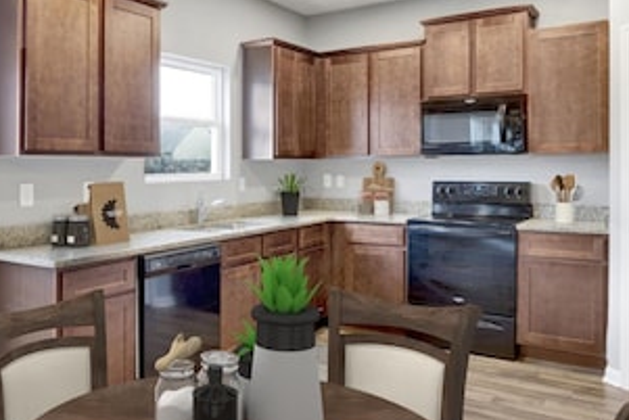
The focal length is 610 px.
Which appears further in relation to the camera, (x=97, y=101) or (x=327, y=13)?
(x=327, y=13)

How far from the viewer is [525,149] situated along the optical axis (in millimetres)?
4532

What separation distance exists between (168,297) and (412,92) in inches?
108

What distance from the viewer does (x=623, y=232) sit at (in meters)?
3.80

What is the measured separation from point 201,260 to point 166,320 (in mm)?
434

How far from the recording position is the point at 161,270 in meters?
3.35

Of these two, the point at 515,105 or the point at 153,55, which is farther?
the point at 515,105

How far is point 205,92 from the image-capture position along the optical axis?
188 inches

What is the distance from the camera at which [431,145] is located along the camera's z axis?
4939 millimetres

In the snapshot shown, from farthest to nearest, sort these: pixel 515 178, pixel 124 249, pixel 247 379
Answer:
pixel 515 178 → pixel 124 249 → pixel 247 379

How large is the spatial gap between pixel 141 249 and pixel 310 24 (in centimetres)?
351

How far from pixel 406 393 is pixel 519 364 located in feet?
9.05

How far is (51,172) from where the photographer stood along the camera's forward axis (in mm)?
3348

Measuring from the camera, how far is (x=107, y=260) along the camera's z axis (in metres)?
3.01

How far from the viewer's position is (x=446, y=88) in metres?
4.83

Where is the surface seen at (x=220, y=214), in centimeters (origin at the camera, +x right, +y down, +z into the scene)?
(-76, 2, 480)

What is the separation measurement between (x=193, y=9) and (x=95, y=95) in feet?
4.97

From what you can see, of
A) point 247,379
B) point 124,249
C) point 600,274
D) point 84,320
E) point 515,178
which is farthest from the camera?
point 515,178

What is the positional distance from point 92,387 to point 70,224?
1.56m

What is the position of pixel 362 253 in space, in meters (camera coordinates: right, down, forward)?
(0.38, 0.34, 5.02)

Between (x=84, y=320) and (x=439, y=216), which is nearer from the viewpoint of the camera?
(x=84, y=320)

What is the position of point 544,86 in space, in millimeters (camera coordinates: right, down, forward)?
(1642, -898, 4424)

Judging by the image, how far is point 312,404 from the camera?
130 centimetres
